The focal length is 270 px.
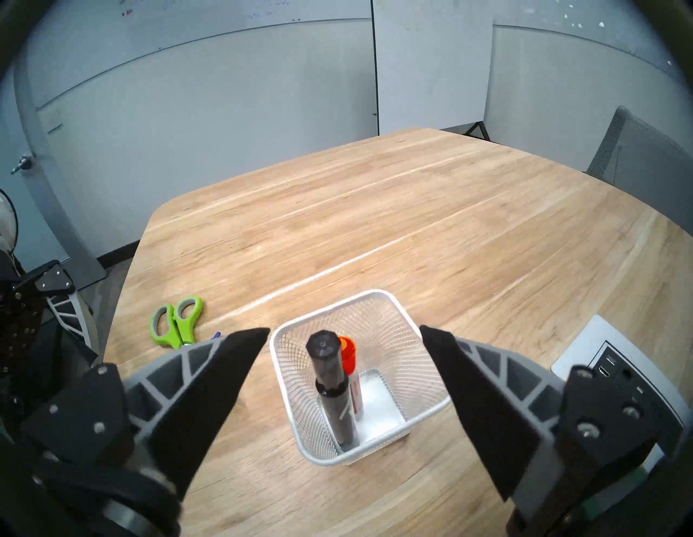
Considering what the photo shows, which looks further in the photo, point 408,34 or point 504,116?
point 504,116

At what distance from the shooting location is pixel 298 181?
646 mm

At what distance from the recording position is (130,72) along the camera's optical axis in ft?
3.905

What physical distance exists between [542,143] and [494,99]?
2.036ft

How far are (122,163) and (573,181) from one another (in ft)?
7.143

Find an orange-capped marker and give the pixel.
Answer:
(348, 354)

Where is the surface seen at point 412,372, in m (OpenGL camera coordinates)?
(0.053, -0.084, -0.193)

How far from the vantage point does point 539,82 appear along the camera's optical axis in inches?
71.07

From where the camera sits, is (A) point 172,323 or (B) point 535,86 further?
(B) point 535,86

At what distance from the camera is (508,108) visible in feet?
7.073

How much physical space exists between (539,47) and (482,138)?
3.270 ft

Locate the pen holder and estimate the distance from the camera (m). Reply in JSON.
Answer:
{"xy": [379, 312], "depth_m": 0.212}

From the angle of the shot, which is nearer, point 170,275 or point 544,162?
point 170,275

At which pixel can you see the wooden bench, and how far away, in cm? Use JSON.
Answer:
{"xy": [412, 210], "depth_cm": 48.9}

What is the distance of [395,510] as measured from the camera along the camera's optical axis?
17.4 cm

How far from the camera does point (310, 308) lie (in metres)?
0.337

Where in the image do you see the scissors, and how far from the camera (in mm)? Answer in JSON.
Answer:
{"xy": [176, 321], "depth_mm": 324}

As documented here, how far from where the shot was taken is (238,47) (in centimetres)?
140.5

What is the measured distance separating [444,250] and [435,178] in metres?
0.260

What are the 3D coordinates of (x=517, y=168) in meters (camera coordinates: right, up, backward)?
(0.429, 0.228, -0.598)

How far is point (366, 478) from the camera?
195 millimetres

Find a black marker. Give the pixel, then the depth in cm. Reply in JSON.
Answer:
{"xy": [331, 389], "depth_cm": 12.8}
